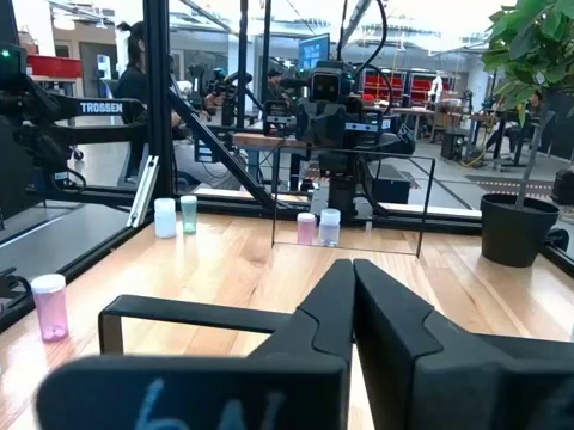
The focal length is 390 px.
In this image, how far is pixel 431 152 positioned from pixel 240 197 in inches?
128.05

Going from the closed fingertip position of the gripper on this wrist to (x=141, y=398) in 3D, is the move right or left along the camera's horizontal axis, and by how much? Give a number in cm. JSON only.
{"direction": "left", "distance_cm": 3.1}

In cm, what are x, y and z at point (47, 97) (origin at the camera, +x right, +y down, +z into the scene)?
(-41.5, -20.5, 69.4)

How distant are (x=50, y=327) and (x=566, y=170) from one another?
3876 millimetres

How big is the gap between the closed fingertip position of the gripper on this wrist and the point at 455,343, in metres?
0.049

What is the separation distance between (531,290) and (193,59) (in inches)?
145.23

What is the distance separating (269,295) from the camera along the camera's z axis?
1.579 feet

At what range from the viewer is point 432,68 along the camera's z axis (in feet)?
11.875

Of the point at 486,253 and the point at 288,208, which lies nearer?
the point at 486,253

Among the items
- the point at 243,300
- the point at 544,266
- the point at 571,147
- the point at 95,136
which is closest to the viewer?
the point at 243,300

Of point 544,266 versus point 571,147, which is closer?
point 544,266

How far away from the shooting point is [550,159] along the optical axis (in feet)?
11.854

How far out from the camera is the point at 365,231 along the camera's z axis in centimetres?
72.6

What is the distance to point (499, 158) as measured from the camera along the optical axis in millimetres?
3670

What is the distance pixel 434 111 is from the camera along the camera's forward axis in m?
3.592

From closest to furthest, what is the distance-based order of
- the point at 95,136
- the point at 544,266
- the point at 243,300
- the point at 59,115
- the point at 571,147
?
the point at 243,300
the point at 544,266
the point at 59,115
the point at 95,136
the point at 571,147

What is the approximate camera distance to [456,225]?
754 millimetres

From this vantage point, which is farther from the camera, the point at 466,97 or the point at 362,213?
the point at 466,97

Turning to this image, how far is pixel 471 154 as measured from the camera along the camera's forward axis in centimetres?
369.1

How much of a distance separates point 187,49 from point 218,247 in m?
3.479

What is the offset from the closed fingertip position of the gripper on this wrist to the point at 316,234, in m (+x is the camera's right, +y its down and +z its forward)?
(0.036, 0.018, 0.586)

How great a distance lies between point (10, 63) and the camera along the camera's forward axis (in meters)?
0.648

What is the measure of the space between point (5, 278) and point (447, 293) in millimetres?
528

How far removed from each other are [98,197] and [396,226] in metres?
0.623

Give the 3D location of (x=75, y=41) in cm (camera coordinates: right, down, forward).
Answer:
(-173.6, -144.0, 327.9)

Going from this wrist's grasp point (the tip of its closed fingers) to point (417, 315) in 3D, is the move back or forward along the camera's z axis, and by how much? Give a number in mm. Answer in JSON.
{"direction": "back", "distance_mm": 38}

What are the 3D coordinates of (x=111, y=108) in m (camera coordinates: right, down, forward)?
(-0.345, -0.212, 0.784)
